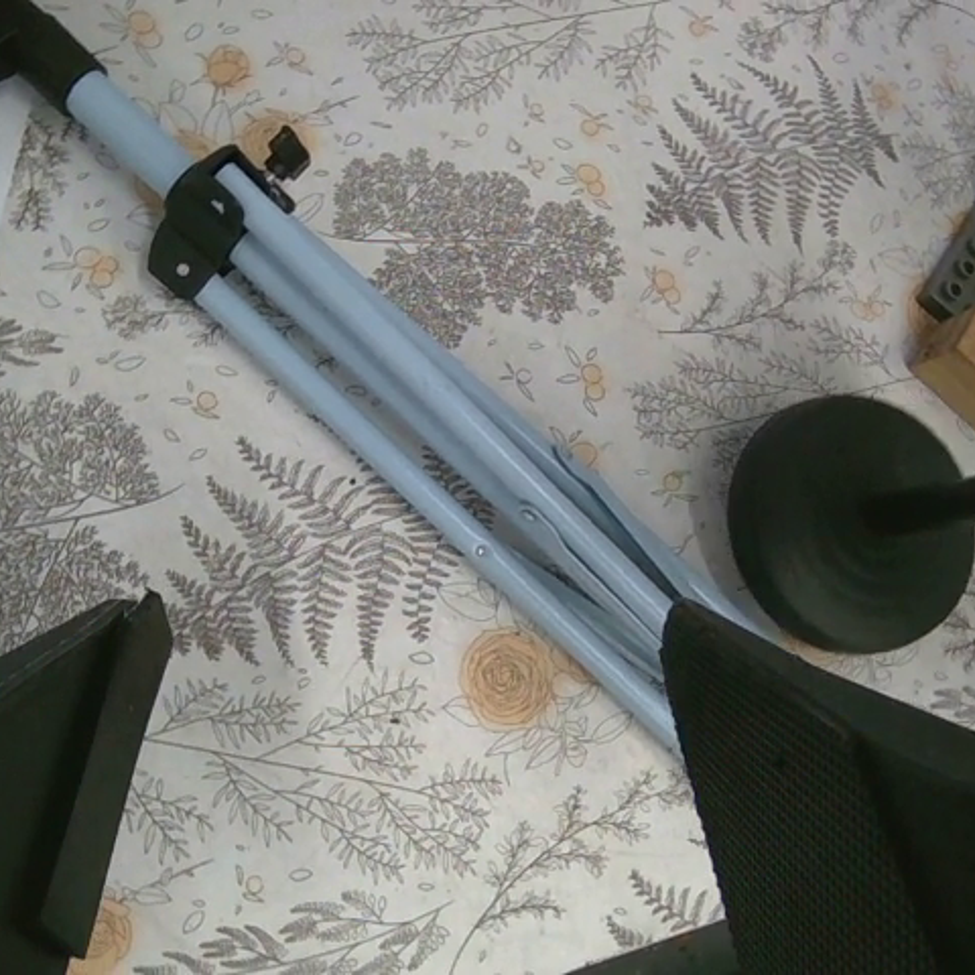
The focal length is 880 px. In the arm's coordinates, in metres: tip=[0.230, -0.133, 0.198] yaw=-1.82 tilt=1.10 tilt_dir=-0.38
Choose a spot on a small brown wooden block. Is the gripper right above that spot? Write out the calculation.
Small brown wooden block: at (971, 356)
Spot straight below the gripper: (286, 649)
Offset right in the picture ≈ 0.302 m
Offset up in the picture ≈ 0.134 m
Picture right, in the arm's axes = (cos(yaw), sin(yaw)) = (cos(-1.82), sin(-1.82)) = (-0.247, -0.969)
Picture up, in the arm's axes = (-sin(yaw), cos(yaw)) = (0.969, -0.247)
Move = offset right · picture right + offset up · picture up = 0.302 · (-0.247, -0.969) + 0.134 · (0.969, -0.247) = (0.055, -0.326) m
Target = tip + move = (0.230, -0.133) + (0.055, -0.326) = (0.285, -0.459) m
Distance to move = √(0.055² + (-0.326)²) = 0.331 m
Lined up (within 0.02 m)? 0.331 ≥ 0.02, so no
